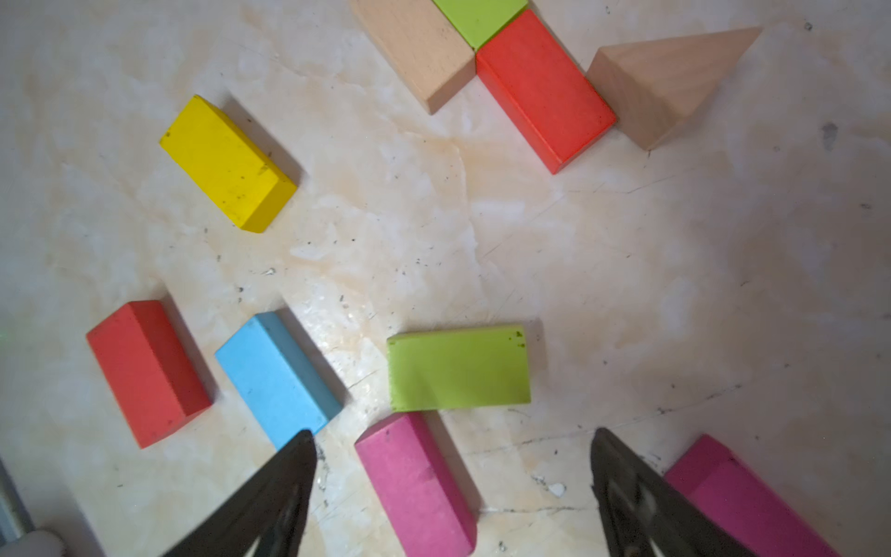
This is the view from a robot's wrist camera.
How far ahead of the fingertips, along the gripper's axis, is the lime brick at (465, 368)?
4.0 centimeters
